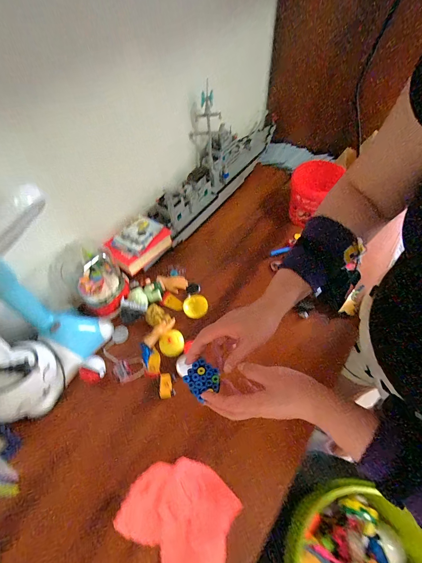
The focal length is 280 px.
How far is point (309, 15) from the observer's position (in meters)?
0.704

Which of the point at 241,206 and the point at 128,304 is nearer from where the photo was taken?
the point at 128,304

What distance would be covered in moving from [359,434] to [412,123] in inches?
14.12

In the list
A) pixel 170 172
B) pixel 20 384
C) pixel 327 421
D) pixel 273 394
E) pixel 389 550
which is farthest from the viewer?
pixel 170 172

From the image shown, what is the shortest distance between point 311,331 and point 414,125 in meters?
0.392

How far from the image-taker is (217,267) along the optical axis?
2.245 feet

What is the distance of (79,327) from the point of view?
0.542 m

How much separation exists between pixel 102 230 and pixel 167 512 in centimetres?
65.8

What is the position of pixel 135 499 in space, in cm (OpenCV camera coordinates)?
(-11.5, 33.1, 41.9)

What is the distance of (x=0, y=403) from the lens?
1.396 ft

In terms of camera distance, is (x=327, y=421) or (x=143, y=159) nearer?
(x=327, y=421)

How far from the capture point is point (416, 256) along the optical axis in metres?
0.423

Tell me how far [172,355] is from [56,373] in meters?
0.208

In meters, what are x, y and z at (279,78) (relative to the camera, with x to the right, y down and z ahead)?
(0.193, -0.577, 0.782)

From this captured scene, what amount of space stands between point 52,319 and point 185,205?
0.385 metres

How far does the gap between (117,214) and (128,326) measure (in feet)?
1.118

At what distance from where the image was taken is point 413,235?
16.13 inches

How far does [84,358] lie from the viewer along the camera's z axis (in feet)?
1.744

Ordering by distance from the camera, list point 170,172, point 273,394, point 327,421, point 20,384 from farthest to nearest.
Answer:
point 170,172 > point 20,384 > point 273,394 > point 327,421

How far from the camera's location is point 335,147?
0.842 m

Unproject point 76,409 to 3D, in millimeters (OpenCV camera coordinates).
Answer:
(-248, 237, 509)

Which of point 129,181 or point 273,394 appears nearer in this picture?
point 273,394

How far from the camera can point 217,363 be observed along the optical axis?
0.421 metres
